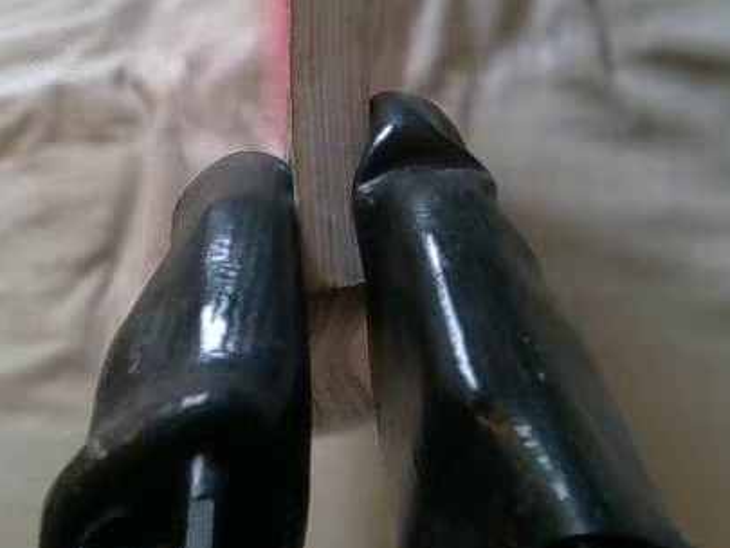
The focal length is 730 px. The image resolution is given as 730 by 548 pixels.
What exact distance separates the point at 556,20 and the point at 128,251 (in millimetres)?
151

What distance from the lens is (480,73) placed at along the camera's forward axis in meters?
0.21

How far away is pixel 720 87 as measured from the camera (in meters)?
0.19

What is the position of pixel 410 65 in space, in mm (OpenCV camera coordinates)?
(14, -65, 222)

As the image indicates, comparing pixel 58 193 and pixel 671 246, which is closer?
pixel 671 246

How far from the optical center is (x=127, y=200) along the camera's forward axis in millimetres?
236

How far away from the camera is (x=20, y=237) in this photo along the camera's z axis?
242mm

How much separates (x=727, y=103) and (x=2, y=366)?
0.23 meters

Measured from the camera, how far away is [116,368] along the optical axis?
64 millimetres

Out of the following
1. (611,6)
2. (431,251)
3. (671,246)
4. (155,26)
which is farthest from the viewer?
(155,26)

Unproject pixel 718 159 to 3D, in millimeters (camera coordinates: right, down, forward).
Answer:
(89, -29, 185)

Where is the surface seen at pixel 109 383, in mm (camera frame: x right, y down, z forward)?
(-23, 10, 64)

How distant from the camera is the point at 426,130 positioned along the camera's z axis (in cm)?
7.8

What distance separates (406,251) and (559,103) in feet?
0.50

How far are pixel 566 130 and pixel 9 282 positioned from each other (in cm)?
18.4

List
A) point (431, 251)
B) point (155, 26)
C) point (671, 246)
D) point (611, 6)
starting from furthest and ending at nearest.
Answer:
point (155, 26), point (611, 6), point (671, 246), point (431, 251)

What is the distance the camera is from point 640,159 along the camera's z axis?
190mm

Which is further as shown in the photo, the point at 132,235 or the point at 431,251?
the point at 132,235

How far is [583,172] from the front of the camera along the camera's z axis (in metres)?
0.19

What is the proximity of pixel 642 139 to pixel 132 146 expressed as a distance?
163 mm

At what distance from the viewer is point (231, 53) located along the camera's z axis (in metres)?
0.25

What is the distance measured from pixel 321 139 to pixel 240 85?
0.572ft

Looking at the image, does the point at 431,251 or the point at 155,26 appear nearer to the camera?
the point at 431,251
